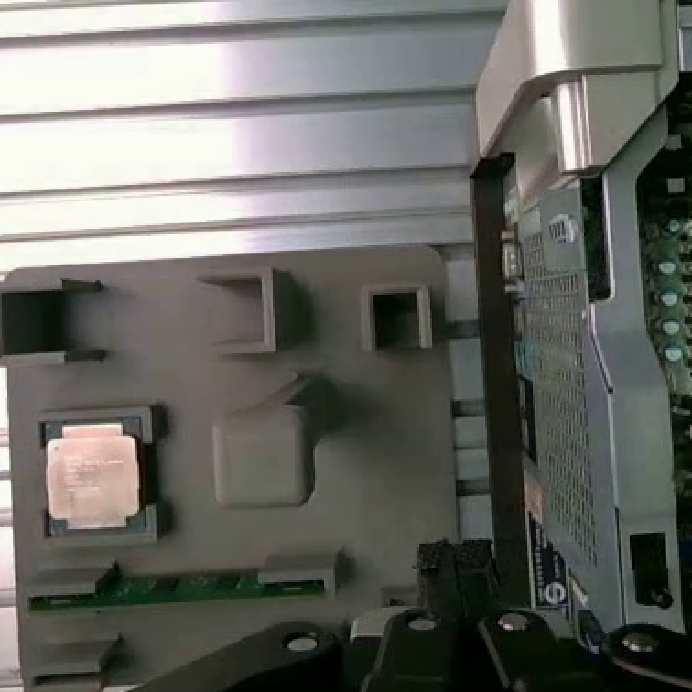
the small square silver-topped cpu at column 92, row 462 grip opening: 4 centimetres
